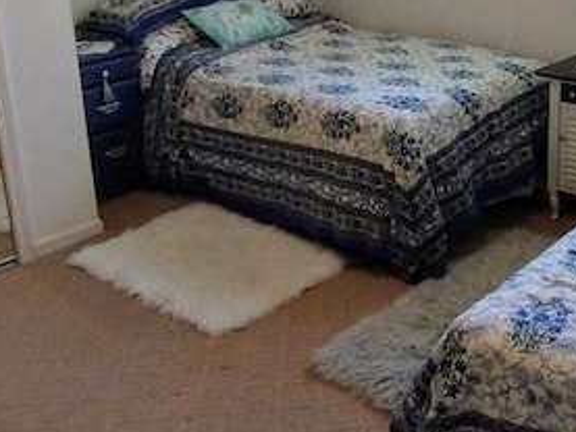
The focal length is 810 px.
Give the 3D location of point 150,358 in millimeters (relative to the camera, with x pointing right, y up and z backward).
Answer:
(-405, -425, -2652)

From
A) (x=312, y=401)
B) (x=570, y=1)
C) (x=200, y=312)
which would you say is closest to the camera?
(x=312, y=401)

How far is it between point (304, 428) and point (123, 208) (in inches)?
68.0

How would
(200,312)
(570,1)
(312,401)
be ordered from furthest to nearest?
(570,1)
(200,312)
(312,401)

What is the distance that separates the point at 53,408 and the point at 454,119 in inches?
63.1

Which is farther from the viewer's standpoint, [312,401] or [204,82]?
[204,82]

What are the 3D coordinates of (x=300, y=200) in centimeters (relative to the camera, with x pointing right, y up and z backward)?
(5, 6, -318)

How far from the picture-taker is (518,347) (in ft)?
5.17

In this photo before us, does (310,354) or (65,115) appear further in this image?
(65,115)

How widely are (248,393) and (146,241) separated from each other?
1.08 meters

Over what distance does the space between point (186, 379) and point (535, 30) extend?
218cm

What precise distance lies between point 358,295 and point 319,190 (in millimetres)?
461

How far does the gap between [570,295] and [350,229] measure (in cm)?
139

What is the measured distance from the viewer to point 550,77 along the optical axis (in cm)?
307

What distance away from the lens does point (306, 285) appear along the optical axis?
2.93m

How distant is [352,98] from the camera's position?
306 centimetres

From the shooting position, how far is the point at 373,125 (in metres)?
2.89

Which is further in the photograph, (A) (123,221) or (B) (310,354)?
(A) (123,221)

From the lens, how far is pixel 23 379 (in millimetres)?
2630

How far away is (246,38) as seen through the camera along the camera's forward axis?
3.86 meters

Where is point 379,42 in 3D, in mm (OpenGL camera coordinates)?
(444, 847, -3867)

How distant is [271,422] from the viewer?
7.62 ft

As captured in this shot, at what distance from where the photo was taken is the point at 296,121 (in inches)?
124
